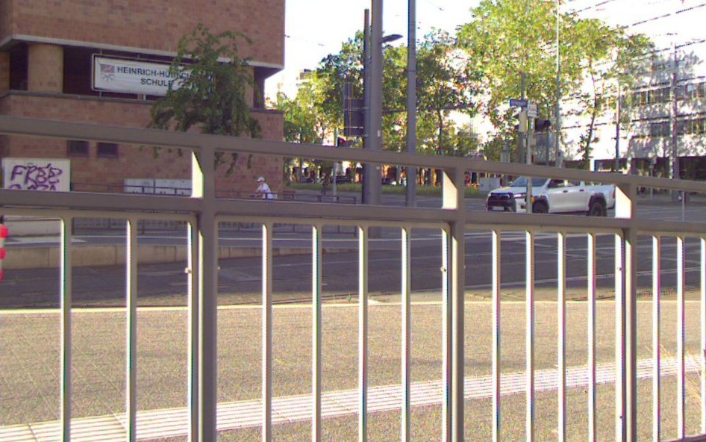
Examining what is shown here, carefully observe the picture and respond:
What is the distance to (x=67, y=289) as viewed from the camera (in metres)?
8.37

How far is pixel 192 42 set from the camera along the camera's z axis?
25492 millimetres

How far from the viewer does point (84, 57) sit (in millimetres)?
32664

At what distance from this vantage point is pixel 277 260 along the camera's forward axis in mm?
11497

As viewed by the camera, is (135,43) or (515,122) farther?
(135,43)

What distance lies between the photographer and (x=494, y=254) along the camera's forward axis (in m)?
13.1

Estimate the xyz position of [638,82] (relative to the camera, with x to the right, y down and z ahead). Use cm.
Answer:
(2951, -1391, 7725)

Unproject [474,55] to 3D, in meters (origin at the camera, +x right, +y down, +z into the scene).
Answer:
(10.14, -13.39, 61.67)

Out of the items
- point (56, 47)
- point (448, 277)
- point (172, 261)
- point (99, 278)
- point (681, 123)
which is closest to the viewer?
point (99, 278)

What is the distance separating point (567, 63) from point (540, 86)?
9.98ft

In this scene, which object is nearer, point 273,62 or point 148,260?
point 148,260

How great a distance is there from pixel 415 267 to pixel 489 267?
1.15 metres

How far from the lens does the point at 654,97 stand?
7544cm

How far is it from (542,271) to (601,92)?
59.8m

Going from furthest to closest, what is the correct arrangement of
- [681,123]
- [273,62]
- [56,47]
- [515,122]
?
[681,123] > [273,62] > [56,47] > [515,122]

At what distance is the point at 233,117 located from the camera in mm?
26837

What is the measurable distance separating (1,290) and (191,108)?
18.3m

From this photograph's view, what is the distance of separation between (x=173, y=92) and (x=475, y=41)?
4789 centimetres

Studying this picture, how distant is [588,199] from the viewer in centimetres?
2626

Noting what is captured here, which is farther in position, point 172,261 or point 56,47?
point 56,47

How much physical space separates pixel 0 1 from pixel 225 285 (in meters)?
24.4

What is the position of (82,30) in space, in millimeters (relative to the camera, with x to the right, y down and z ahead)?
(-10826, -7317, 28352)

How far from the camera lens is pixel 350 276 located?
988 centimetres
